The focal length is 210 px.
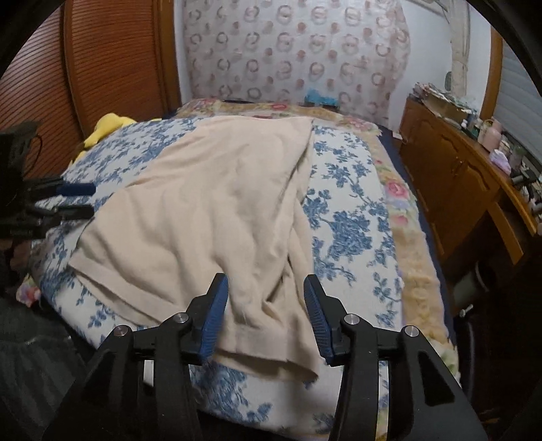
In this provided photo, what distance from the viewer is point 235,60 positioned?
5.388 feet

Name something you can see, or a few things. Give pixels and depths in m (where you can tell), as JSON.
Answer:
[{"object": "sideboard", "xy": [454, 176]}, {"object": "soft toy", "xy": [108, 127], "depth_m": 0.594}, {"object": "bed", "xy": [345, 217], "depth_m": 0.223}, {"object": "garment", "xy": [216, 210], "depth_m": 0.202}, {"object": "headboard", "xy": [295, 54], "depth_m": 1.504}]

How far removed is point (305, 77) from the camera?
1.652m

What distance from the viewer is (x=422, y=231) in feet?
1.865

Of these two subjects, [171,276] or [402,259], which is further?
[402,259]

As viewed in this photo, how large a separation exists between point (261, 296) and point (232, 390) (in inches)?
2.96

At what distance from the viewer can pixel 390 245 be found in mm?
195

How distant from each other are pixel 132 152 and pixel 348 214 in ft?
1.350

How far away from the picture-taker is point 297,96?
181.6 cm

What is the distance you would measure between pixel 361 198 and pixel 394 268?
0.103 metres

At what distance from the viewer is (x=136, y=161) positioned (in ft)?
1.047

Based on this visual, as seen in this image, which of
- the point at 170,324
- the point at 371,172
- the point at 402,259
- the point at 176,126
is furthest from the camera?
the point at 402,259

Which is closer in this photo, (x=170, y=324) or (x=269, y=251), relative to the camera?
(x=170, y=324)

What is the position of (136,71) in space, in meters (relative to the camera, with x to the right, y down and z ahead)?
(-0.792, -0.940, 0.829)

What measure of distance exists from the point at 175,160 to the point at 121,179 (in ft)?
0.359

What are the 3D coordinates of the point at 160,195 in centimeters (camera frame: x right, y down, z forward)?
(-12.2, -3.5, 22.1)

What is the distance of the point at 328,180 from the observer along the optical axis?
269mm

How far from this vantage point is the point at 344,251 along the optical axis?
194 millimetres
